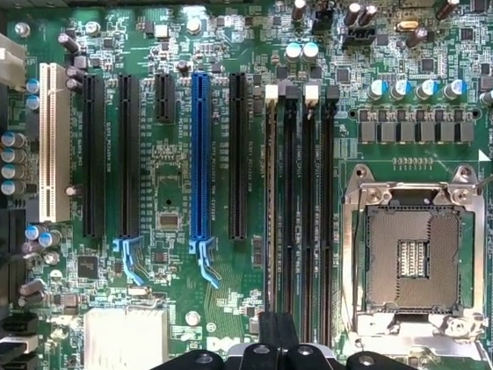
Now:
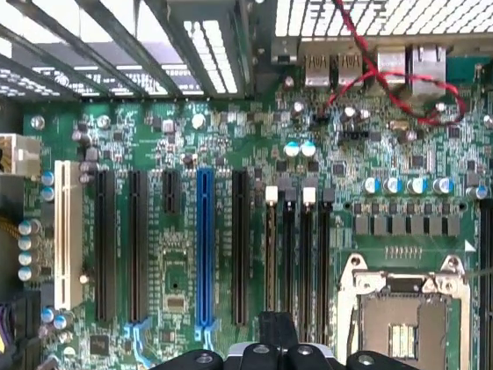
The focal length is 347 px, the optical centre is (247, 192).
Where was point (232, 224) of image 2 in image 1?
[229, 134]
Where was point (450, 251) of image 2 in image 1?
[463, 162]
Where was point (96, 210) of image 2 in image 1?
[84, 119]
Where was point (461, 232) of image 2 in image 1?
[475, 139]
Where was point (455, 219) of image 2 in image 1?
[468, 125]
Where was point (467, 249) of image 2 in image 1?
[481, 159]
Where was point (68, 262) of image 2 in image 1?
[53, 172]
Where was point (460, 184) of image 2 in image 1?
[474, 89]
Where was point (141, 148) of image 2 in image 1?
[133, 55]
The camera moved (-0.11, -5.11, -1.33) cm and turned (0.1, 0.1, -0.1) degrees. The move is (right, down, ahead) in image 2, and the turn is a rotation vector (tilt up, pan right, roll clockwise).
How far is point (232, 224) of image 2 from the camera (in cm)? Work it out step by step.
Same point in image 1: (229, 134)
Lens distortion: small
Without the rotation = (229, 134) rotated by (-0.1, -0.1, 0.1) degrees = (228, 135)
Disparity in y = 135 − 224 = -89 px
Pixels from centre = 135 − 192 = -57 px
Depth = (focal length × move down − pixels from centre × move ahead) / disparity = (347 × (-5.11) − (-57) × (-1.33)) / (-89) = (-1773.17 − 75.81) / (-89) = -1848.98 / (-89) = 20.8 cm
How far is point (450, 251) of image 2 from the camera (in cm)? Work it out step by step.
Same point in image 1: (463, 162)
Lens distortion: small
Without the rotation = (463, 162) rotated by (-0.1, -0.1, 0.1) degrees = (462, 163)
Disparity in y = 163 − 251 = -88 px
Pixels from centre = 163 − 192 = -29 px
Depth = (focal length × move down − pixels from centre × move ahead) / disparity = (347 × (-5.11) − (-29) × (-1.33)) / (-88) = (-1773.17 − 38.57) / (-88) = -1811.74 / (-88) = 20.6 cm
